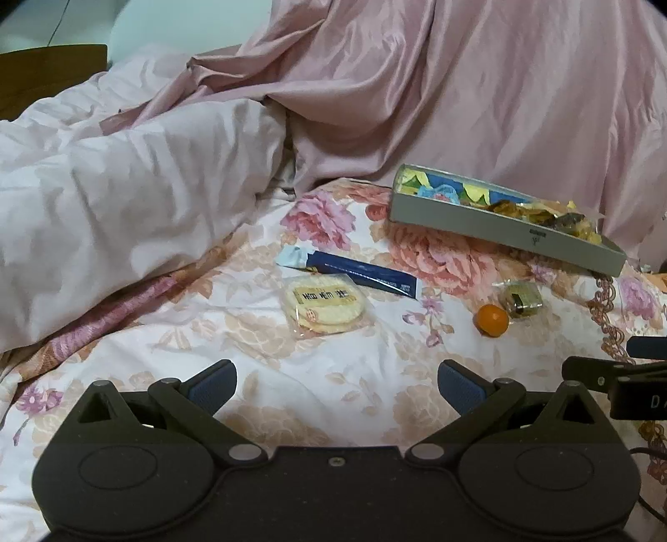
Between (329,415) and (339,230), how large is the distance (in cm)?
27.0

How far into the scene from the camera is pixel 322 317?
0.26m

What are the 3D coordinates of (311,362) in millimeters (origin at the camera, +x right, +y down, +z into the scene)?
(-20, 58, 236)

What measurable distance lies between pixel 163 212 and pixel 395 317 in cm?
25.0

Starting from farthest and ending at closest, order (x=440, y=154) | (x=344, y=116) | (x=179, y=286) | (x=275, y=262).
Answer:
(x=440, y=154)
(x=344, y=116)
(x=275, y=262)
(x=179, y=286)

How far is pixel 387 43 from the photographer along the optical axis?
47.3 cm

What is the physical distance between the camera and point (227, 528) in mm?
35

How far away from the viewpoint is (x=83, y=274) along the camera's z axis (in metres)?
0.18

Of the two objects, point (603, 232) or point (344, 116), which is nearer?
point (344, 116)

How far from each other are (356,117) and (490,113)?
328mm

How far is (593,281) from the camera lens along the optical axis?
12.73 inches

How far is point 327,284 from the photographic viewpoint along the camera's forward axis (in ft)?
0.98

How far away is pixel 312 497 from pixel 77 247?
0.808ft

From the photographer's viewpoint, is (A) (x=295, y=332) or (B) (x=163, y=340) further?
(A) (x=295, y=332)

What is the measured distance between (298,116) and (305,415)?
447 mm

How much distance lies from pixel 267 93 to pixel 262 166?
11.1cm

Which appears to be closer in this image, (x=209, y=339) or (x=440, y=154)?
(x=209, y=339)

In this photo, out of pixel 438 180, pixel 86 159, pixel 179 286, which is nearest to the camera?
pixel 86 159

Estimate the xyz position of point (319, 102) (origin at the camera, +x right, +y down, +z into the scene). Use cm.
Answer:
(-2.7, -28.3, 41.6)

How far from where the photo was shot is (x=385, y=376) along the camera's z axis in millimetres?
239

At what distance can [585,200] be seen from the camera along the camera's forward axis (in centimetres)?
58.1

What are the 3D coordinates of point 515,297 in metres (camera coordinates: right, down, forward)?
(0.207, 0.012, 0.320)

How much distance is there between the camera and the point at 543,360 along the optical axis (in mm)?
266
